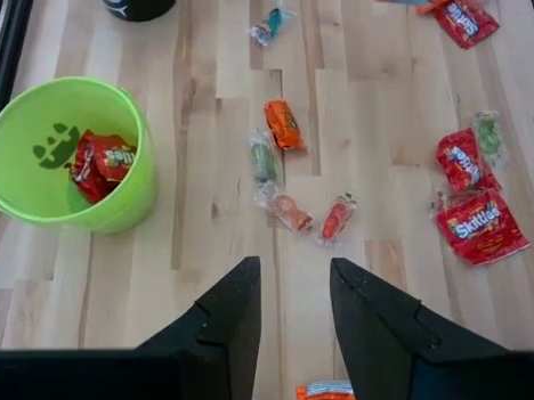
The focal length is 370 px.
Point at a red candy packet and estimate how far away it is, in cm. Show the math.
Pixel: (477, 223)
Edges: (450, 244), (512, 215)
Size in the image = sqrt((512 - 450)^2 + (244 - 215)^2) = 68 px
Actual size ≈ 8.2 cm
Distance from the camera = focal length * actual size / size in the image = 370 * 8.2 / 68 = 44.6 cm
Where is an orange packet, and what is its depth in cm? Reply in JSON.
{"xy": [278, 115], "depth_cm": 45.4}
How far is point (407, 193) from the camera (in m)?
0.44
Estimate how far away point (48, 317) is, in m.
0.40
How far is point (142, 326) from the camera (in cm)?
39.6
